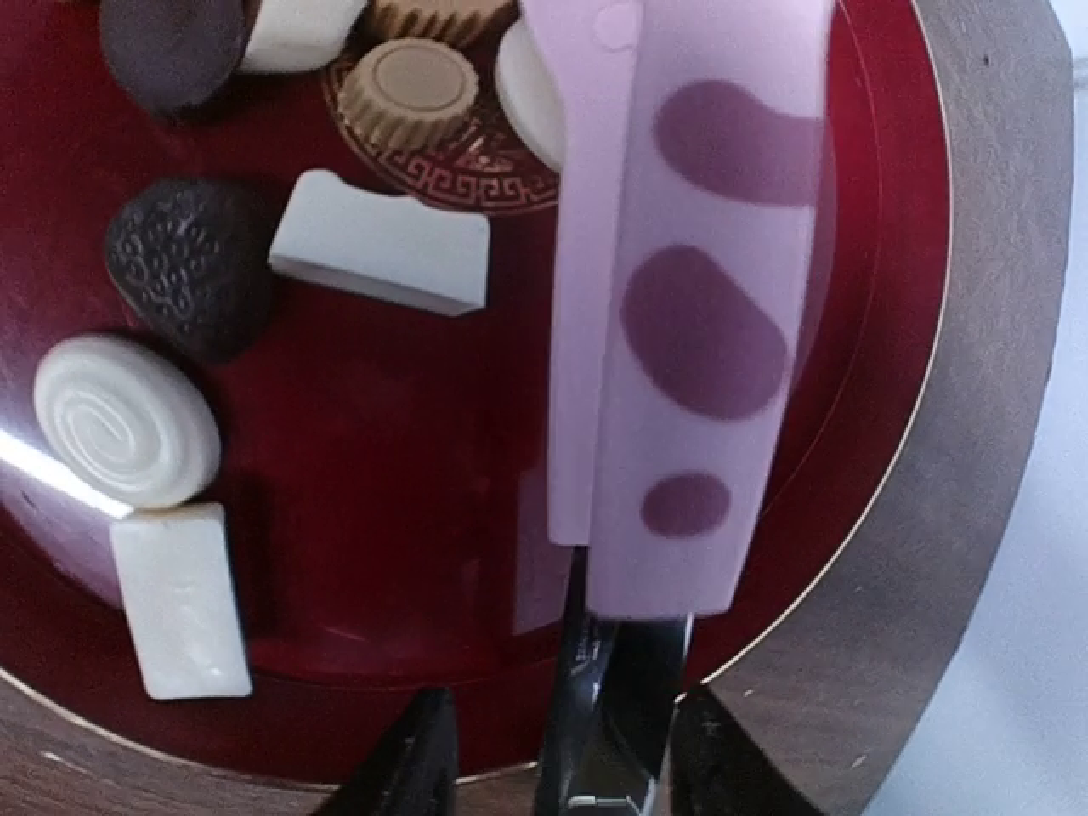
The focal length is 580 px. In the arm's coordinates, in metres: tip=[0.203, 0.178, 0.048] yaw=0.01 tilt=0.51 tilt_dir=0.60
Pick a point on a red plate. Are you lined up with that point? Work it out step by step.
Red plate: pixel (398, 570)
Where the gripper would land: (561, 712)
Gap right in the image: about -0.020 m
Gap up in the image: about 0.016 m
Image right, in the arm's axes = (cos(yaw), sin(yaw)) = (cos(0.01), sin(0.01)) = (1.000, 0.010)
Image up, in the arm's axes = (-sin(yaw), cos(yaw)) = (-0.010, 1.000)
Move = gap right * image right + gap up * image up = -0.020 * (1.000, 0.010) + 0.016 * (-0.010, 1.000) = (-0.020, 0.016) m
Goal = tip + move = (0.203, 0.178) + (-0.020, 0.016) = (0.183, 0.194) m
Length of the move = sqrt((-0.020)^2 + 0.016^2) = 0.026 m
Lined up (within 0.02 m)? 0.026 >= 0.02, so no
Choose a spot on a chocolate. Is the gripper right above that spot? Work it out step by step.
Chocolate: pixel (187, 245)
Where the gripper would land: (561, 712)
Gap right in the image: about -0.054 m
Gap up in the image: about 0.083 m
Image right, in the arm's axes = (cos(yaw), sin(yaw)) = (cos(0.01), sin(0.01)) = (1.000, 0.010)
Image up, in the arm's axes = (-sin(yaw), cos(yaw)) = (-0.010, 1.000)
Move = gap right * image right + gap up * image up = -0.054 * (1.000, 0.010) + 0.083 * (-0.010, 1.000) = (-0.055, 0.082) m
Goal = tip + move = (0.203, 0.178) + (-0.055, 0.082) = (0.148, 0.260) m
Length of the move = sqrt((-0.055)^2 + 0.082^2) = 0.099 m
Lined up (within 0.02 m)? 0.099 >= 0.02, so no
